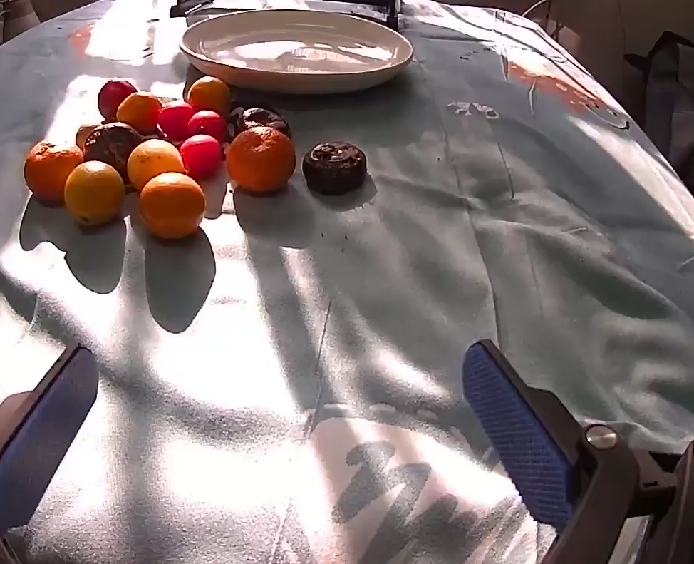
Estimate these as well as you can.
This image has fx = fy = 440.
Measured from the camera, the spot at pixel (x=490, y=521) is 0.136 m away.
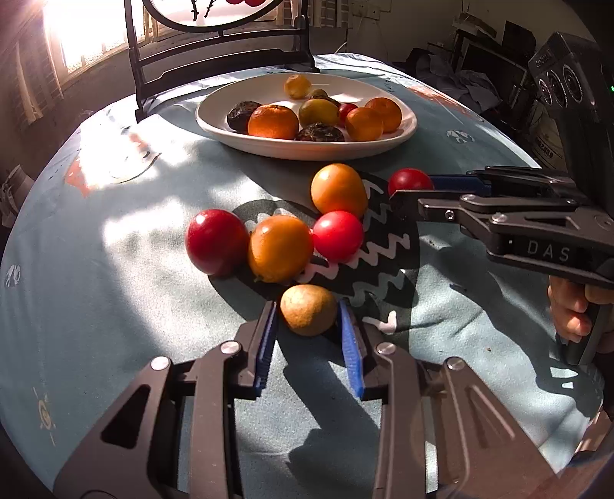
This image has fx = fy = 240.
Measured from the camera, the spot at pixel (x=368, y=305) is 0.131 m away.
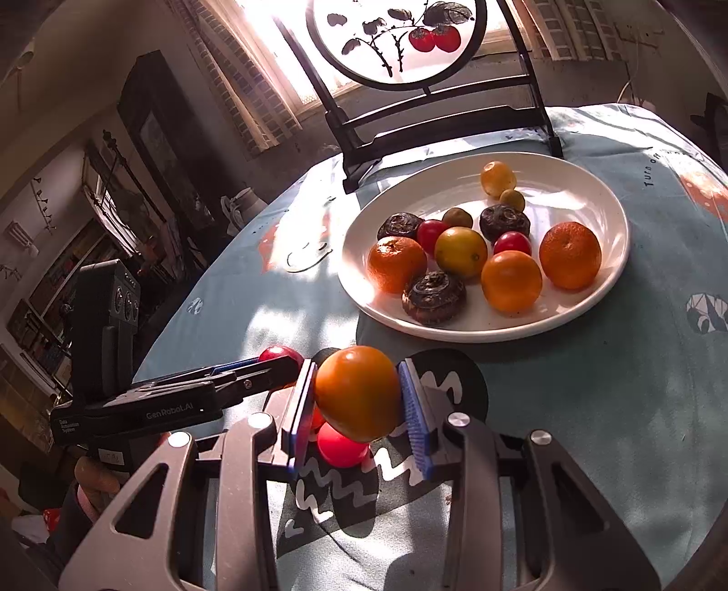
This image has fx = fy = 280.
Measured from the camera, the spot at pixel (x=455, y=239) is 0.181 m away.
